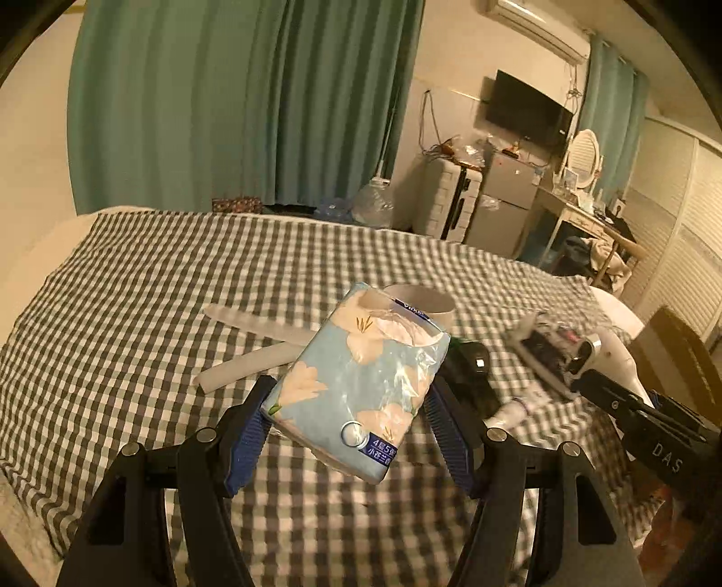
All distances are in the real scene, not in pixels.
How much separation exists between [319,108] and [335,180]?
0.57m

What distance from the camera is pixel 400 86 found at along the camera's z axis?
1.42m

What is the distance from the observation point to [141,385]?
201 mm

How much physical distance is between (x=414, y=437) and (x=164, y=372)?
0.24m

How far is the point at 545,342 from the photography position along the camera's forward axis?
280mm

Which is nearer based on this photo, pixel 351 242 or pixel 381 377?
pixel 381 377

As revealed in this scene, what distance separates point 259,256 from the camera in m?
0.36

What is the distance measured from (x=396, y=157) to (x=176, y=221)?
1732 mm

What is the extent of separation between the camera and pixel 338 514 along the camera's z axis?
6.32 inches

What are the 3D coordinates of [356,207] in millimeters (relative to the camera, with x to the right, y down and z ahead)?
(35, -573, 1504)

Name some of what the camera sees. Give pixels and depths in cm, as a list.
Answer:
- blue floral tissue pack (357, 384): 9.7 cm
- checked bed cover (136, 293): 28.3 cm

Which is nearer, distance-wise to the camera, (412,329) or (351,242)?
(412,329)

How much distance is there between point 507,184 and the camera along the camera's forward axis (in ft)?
4.63

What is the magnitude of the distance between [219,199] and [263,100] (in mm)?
773

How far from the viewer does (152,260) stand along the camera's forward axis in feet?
1.06

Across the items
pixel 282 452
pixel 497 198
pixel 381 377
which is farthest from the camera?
pixel 497 198

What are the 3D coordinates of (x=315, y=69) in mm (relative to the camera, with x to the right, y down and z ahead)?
(-239, -1625, 1365)

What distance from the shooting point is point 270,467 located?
0.18 metres
